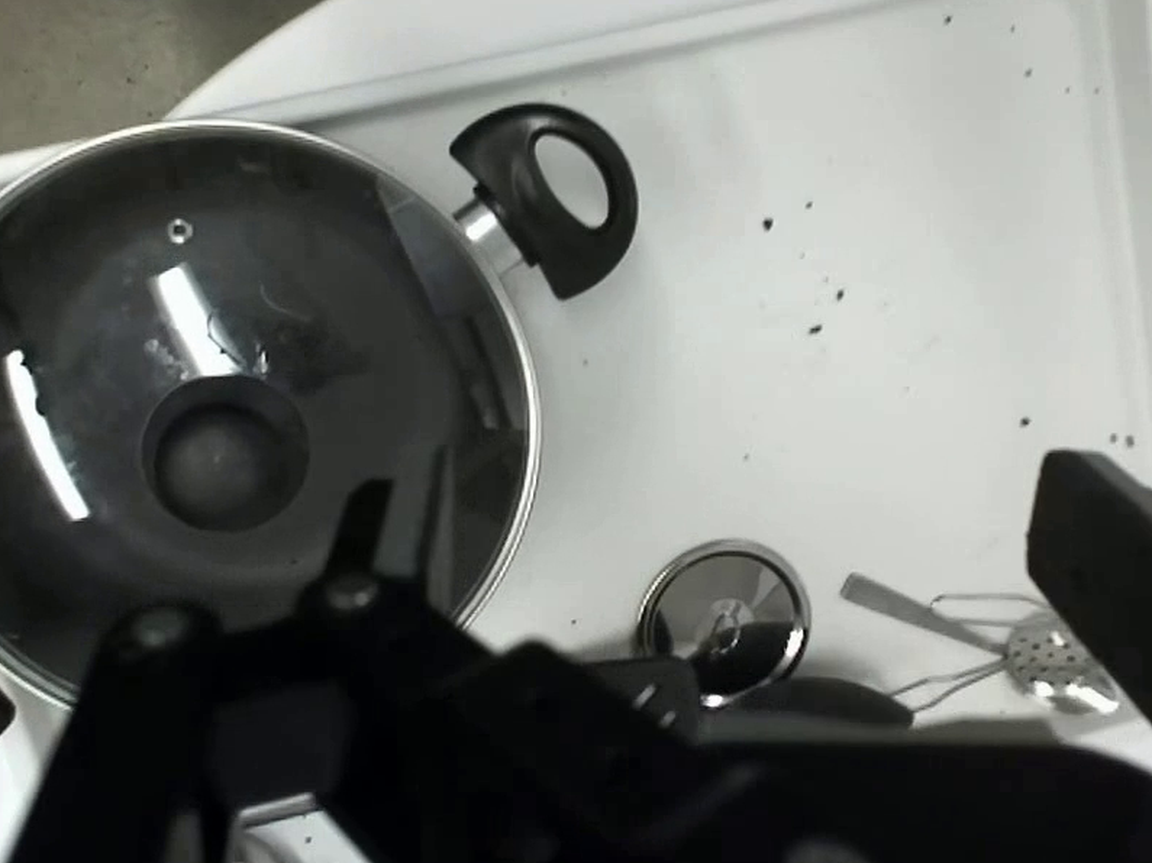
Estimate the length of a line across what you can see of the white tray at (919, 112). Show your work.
Real size ~ 36.5 cm
Edges: (692, 16), (827, 669)
Size in the image = sqrt((827 - 692)**2 + (669 - 16)**2) = 667 px
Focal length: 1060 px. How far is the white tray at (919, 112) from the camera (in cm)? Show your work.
Depth = focal length * real size / size in the image = 1060 * 36.5 / 667 = 58.0 cm
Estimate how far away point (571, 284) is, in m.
0.466
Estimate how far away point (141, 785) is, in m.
0.087
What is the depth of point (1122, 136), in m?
0.575
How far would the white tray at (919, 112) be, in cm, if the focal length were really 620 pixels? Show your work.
Depth = focal length * real size / size in the image = 620 * 36.5 / 667 = 33.9 cm
